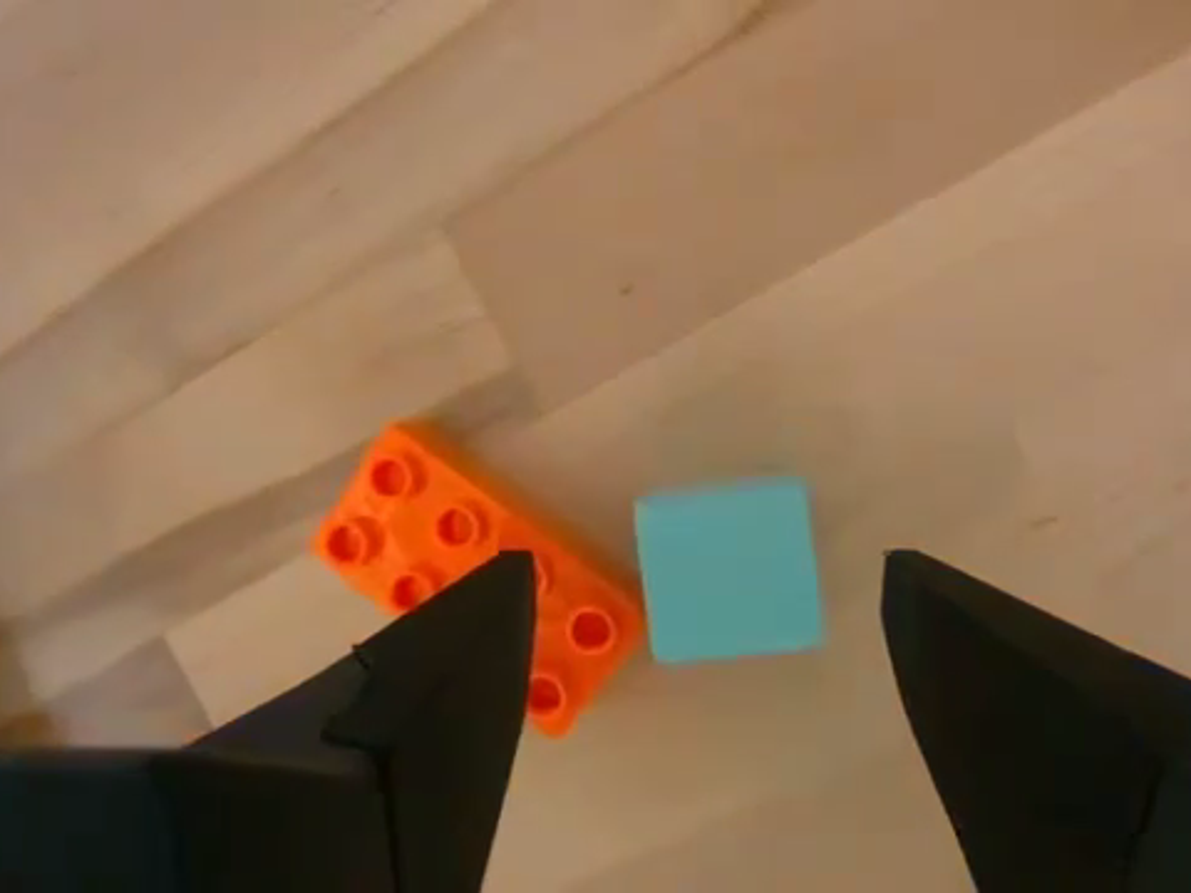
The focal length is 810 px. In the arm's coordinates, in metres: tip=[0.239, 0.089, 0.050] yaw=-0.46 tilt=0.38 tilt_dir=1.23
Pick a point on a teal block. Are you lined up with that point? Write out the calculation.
Teal block: pixel (730, 569)
Spot straight below the gripper: (692, 566)
Error right in the image ≈ 0.007 m
Error up in the image ≈ 0.000 m
Image right, in the arm's axes = (cos(yaw), sin(yaw)) = (cos(-0.46), sin(-0.46)) = (0.896, -0.444)
Image up, in the arm's axes = (-sin(yaw), cos(yaw)) = (0.444, 0.896)
Move = error right * image right + error up * image up = 0.007 * (0.896, -0.444) + 0.000 * (0.444, 0.896) = (0.006, -0.003) m
Goal = tip + move = (0.239, 0.089) + (0.006, -0.003) = (0.245, 0.086) m
Length of the move = sqrt(0.006^2 + (-0.003)^2) = 0.007 m
Lined up (within 0.02 m)? 0.007 < 0.02, so yes
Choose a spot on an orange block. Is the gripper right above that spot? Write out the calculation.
Orange block: pixel (428, 537)
Spot straight below the gripper: (692, 566)
Error right in the image ≈ -0.051 m
Error up in the image ≈ 0.005 m
Image right, in the arm's axes = (cos(yaw), sin(yaw)) = (cos(-0.46), sin(-0.46)) = (0.896, -0.444)
Image up, in the arm's axes = (-sin(yaw), cos(yaw)) = (0.444, 0.896)
Move = error right * image right + error up * image up = -0.051 * (0.896, -0.444) + 0.005 * (0.444, 0.896) = (-0.043, 0.027) m
Goal = tip + move = (0.239, 0.089) + (-0.043, 0.027) = (0.196, 0.116) m
Length of the move = sqrt((-0.043)^2 + 0.027^2) = 0.051 m
Lined up (within 0.02 m)? 0.051 >= 0.02, so no
